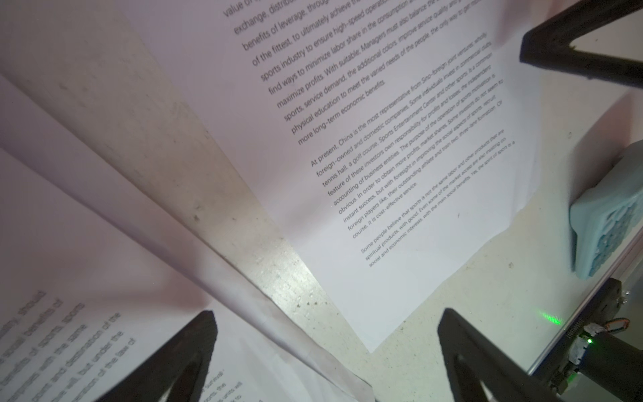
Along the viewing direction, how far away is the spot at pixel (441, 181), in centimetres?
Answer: Approximately 15.8 cm.
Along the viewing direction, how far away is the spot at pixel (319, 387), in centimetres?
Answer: Approximately 15.7 cm.
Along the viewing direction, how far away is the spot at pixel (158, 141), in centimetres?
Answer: Approximately 9.4 cm.
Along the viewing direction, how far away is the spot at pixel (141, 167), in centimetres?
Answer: Approximately 9.3 cm.
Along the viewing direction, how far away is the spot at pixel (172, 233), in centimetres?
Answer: Approximately 10.3 cm.
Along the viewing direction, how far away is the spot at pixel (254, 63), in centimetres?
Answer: Approximately 10.0 cm.
